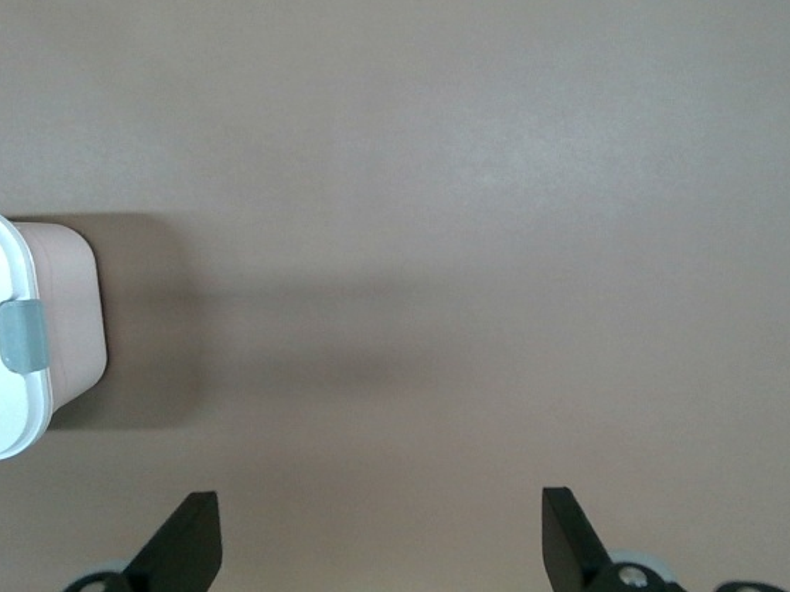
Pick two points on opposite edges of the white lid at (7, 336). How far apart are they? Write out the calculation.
Actual span ≈ 22.0 cm
Edge pixels: (7, 221), (7, 456)
Apparent span = 456 − 221 = 235 px
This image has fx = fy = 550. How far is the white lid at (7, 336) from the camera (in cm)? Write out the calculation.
Depth = focal length × actual span / apparent span = 550 × 22.0 / 235 = 51.5 cm
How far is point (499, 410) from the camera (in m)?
0.625
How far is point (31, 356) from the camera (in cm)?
48.4
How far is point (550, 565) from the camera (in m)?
0.146
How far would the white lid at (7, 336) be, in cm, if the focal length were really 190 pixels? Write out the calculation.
Depth = focal length × actual span / apparent span = 190 × 22.0 / 235 = 17.8 cm
